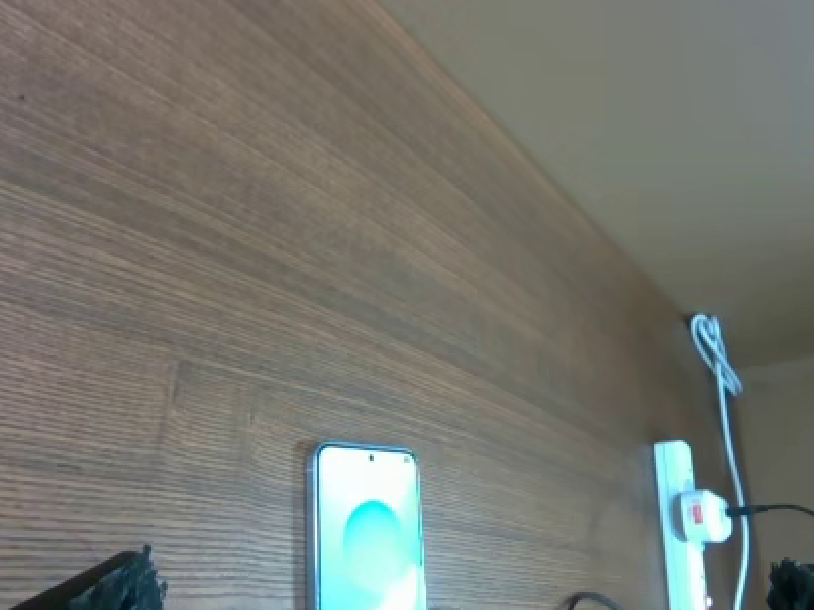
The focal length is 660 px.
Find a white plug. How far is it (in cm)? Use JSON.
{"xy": [703, 507], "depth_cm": 63.0}
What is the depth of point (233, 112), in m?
0.306
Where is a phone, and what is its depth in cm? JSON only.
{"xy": [366, 588], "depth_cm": 29.9}
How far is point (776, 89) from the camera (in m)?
0.510
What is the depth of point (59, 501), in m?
0.208
